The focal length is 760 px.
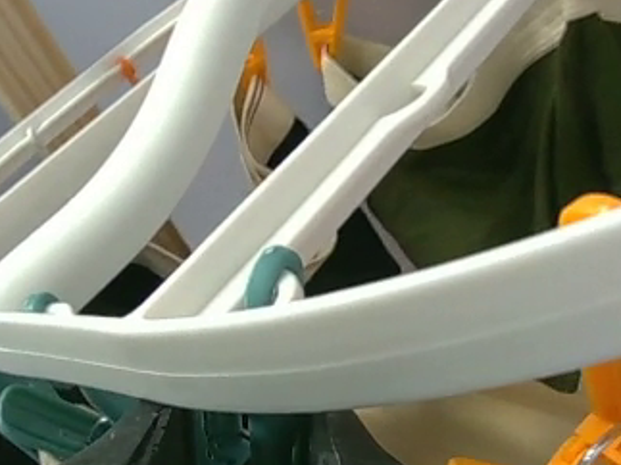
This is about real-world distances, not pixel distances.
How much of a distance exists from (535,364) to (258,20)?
0.155 m

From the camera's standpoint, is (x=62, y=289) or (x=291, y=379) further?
(x=62, y=289)

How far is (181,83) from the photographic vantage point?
201 millimetres

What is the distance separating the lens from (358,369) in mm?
99

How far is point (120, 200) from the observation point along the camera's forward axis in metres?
0.184

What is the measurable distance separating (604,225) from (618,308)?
0.40 inches

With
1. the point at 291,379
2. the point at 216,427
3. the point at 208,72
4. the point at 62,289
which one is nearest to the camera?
the point at 291,379

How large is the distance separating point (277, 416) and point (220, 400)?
15mm

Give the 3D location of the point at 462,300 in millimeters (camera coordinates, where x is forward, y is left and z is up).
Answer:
(88, -17, -8)

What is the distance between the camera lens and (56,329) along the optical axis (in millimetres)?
125

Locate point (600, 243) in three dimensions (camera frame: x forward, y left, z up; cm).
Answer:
(8.2, -3.1, -0.1)

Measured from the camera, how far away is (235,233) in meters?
0.127

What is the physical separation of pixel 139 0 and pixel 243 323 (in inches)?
20.14

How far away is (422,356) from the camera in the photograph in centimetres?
9.4

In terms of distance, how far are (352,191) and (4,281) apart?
0.085m

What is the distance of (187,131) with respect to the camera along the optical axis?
7.76 inches

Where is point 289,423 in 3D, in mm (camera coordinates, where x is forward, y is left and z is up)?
(127, 4, -33)

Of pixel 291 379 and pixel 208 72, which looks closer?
pixel 291 379

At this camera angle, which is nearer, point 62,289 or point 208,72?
point 62,289

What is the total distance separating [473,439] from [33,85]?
0.433 m

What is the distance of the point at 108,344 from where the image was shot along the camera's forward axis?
0.387ft

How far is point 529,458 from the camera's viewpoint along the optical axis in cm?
59.5

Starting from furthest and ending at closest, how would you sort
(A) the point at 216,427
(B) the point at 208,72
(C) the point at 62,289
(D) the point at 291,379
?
(B) the point at 208,72 > (C) the point at 62,289 > (A) the point at 216,427 > (D) the point at 291,379
